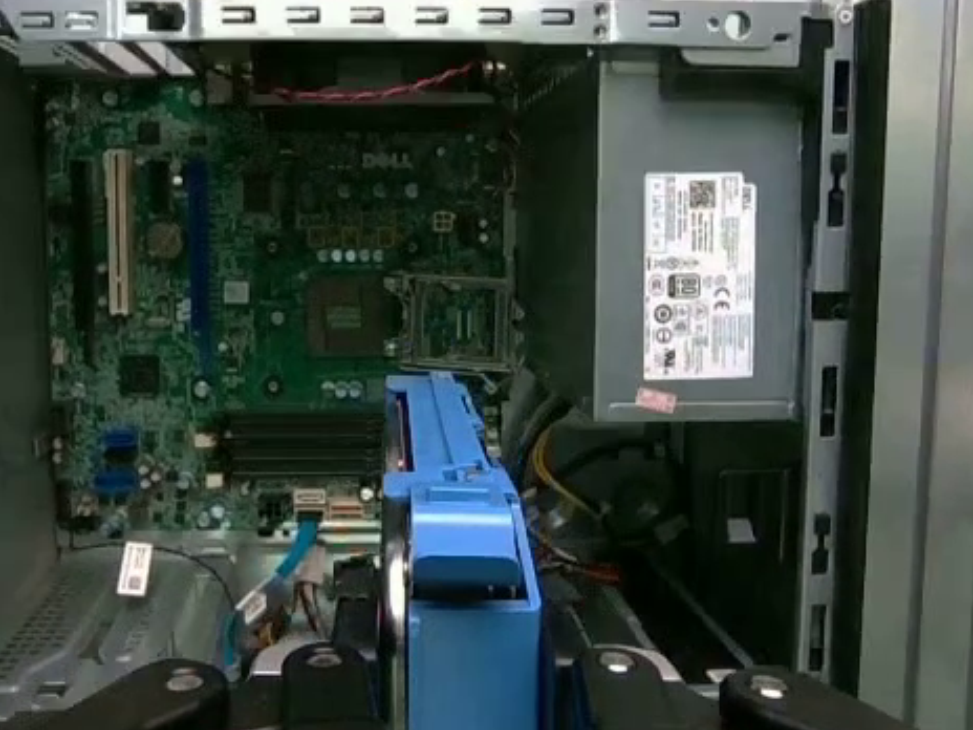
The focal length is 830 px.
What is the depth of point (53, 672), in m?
0.34
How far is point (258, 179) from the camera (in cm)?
43.7
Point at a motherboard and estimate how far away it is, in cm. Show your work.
Position in the image: (261, 259)
Endpoints: (50, 309), (512, 300)
Apparent size = √((512 - 50)² + (309 - 300)²) = 462 px
Real size ≈ 24.4 cm
Distance from the camera = focal length × real size / apparent size = 830 × 24.4 / 462 = 43.8 cm
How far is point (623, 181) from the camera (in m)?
0.31
